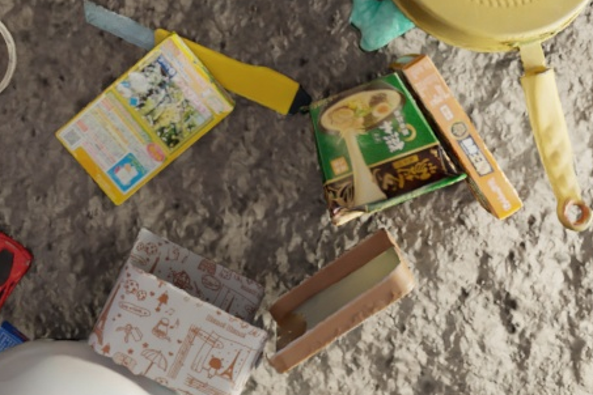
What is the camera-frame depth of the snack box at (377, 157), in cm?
102.5
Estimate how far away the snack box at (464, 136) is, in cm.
103.1
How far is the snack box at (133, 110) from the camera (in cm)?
106.1
